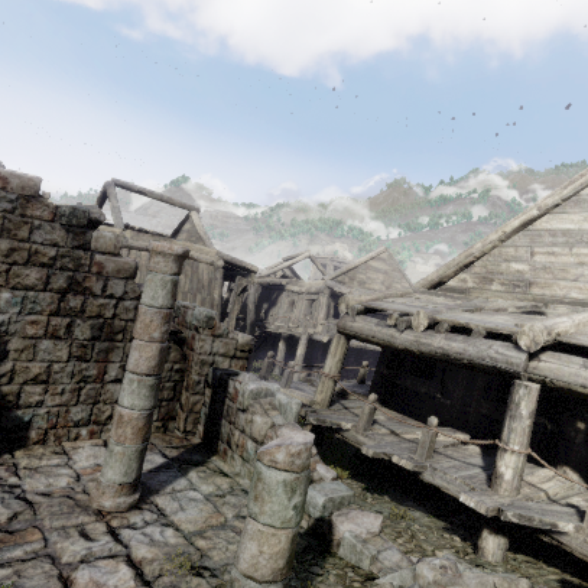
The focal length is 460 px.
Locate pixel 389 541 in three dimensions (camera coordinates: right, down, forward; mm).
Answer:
(1414, 3661, 6875)

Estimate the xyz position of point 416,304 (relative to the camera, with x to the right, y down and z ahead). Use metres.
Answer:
(2.80, 0.24, 10.53)

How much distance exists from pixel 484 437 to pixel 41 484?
834cm

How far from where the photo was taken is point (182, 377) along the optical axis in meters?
10.2

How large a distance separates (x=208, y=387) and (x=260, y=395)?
5.32 feet

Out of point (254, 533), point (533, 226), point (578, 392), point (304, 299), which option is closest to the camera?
point (254, 533)

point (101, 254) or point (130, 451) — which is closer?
point (130, 451)

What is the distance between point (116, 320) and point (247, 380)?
9.38 ft

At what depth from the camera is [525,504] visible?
22.2 feet

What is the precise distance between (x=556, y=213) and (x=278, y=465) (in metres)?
8.64

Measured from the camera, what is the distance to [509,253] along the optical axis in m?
10.5

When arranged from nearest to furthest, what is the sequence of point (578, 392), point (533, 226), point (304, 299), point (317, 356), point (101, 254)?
point (578, 392) → point (101, 254) → point (533, 226) → point (317, 356) → point (304, 299)

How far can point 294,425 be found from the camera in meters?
8.56

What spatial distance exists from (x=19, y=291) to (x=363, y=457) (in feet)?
28.7

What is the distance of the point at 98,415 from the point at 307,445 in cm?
640

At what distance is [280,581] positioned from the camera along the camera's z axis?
4.18m

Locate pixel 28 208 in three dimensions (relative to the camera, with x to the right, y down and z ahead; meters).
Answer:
(-4.57, -1.46, 7.96)

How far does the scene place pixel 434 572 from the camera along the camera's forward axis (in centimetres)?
561

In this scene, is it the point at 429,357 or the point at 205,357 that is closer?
the point at 429,357

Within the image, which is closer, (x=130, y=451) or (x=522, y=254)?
(x=130, y=451)

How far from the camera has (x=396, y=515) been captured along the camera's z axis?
871cm

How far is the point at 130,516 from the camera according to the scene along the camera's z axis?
6.77m

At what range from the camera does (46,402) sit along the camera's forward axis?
8489 millimetres
